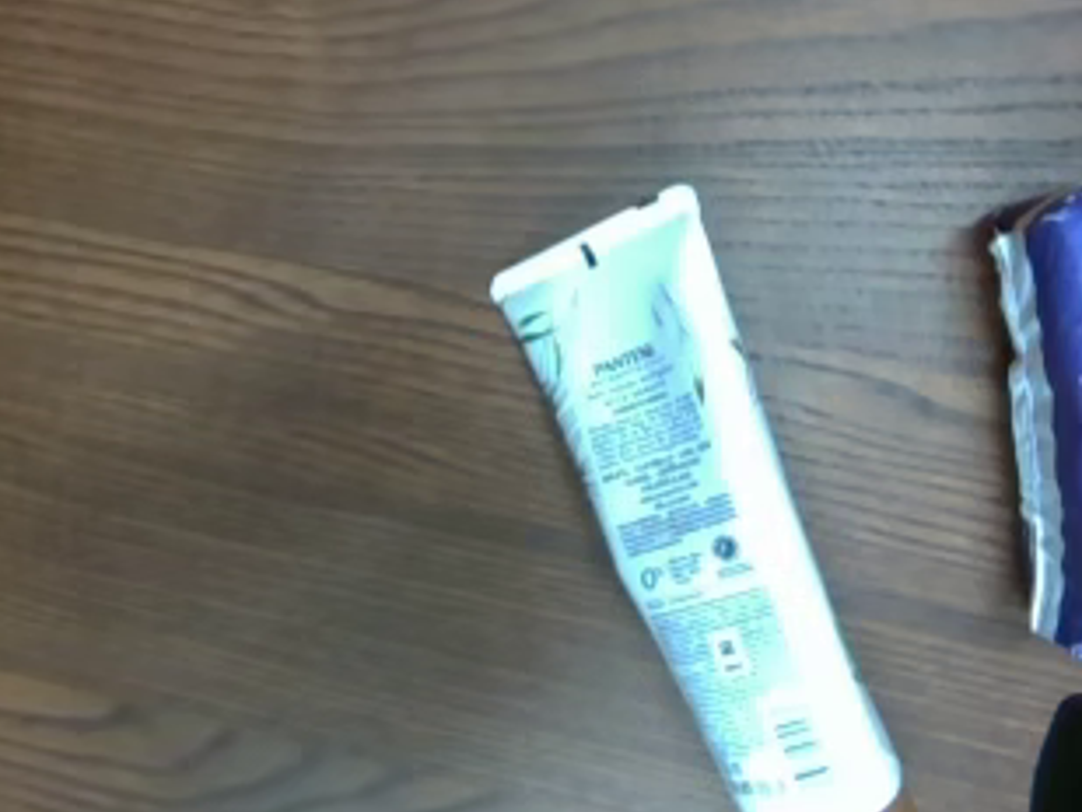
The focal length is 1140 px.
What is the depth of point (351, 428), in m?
0.388
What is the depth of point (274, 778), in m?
0.395
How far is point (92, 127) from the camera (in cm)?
39.9
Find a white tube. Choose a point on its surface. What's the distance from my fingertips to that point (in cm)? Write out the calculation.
Where the fingertips would meet: pixel (406, 759), depth ≈ 9.5 cm
White tube: pixel (611, 302), depth ≈ 34.7 cm
Forward = object depth − fingertip depth = 34.7 − 9.5 = 25.2 cm
Right of the fingertips ≈ 6.0 cm
Down from the fingertips ≈ -5.0 cm
Distance = √(forward² + right² + down²) = √(25.2² + 6.0² + (-5.0)²) = 26.4 cm
